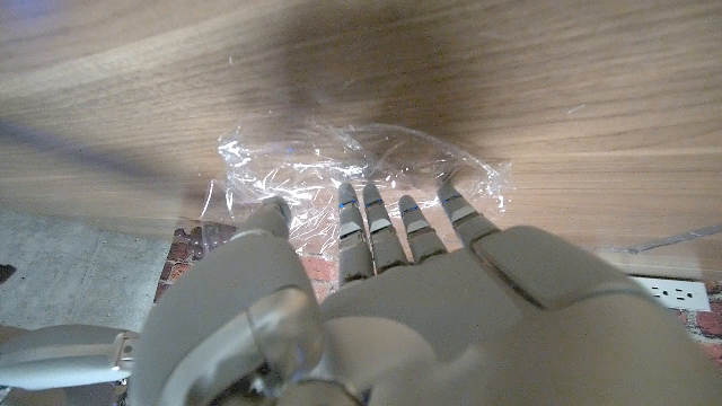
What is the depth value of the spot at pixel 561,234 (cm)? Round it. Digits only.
28

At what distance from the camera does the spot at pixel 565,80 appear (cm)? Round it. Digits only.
10

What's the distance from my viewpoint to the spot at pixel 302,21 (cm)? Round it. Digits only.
9

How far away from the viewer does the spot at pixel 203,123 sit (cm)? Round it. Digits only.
15

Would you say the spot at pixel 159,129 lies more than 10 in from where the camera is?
no

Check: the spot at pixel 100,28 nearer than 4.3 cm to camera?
no

